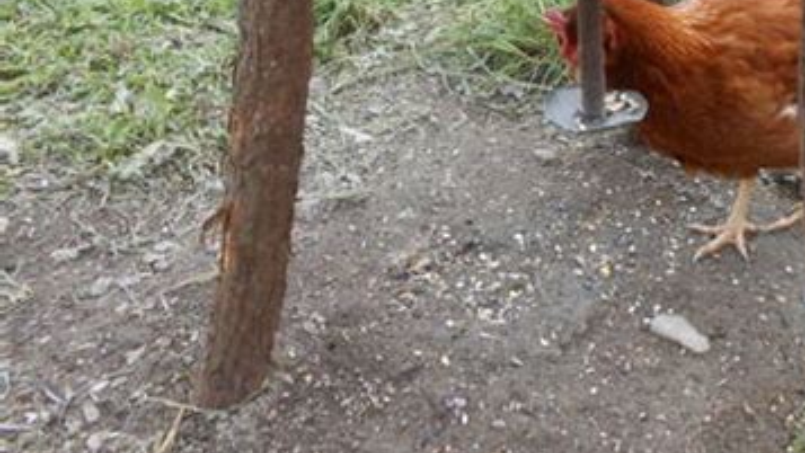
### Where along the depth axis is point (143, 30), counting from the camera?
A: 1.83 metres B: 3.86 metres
A

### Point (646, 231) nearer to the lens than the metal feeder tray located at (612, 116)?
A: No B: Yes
A

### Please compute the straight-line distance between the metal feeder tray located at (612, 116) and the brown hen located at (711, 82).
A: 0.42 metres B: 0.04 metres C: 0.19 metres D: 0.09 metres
C

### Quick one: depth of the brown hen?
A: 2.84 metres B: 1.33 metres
B

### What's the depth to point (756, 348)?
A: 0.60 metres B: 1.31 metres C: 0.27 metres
B

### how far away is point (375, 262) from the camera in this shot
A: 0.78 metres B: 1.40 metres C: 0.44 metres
B

